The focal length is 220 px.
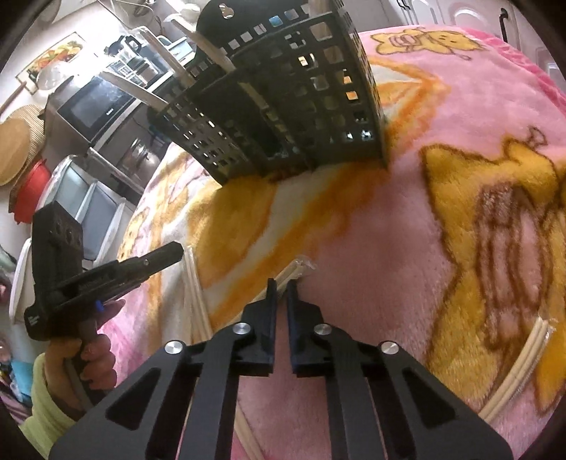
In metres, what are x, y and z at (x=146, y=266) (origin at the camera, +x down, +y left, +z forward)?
(0.030, 0.117, 0.161)

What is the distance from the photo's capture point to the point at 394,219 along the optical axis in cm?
11.4

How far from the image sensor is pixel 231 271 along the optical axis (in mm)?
161

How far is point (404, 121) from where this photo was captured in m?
0.139

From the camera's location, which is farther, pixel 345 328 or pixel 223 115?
pixel 223 115

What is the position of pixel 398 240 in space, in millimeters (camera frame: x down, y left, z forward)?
(4, -65, 108)

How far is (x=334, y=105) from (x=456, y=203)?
0.092m

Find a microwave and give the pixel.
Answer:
(96, 103)

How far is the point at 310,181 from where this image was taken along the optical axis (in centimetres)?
16.0

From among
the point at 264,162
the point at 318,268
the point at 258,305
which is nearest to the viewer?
the point at 258,305

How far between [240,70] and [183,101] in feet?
0.193

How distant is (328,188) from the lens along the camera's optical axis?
0.488 feet

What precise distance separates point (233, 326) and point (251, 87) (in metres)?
0.129

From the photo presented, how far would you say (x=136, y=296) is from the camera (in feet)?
0.763

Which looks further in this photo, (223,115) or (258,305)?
(223,115)

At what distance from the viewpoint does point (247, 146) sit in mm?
167

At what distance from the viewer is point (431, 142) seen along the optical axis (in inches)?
4.63

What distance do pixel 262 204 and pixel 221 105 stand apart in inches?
3.34
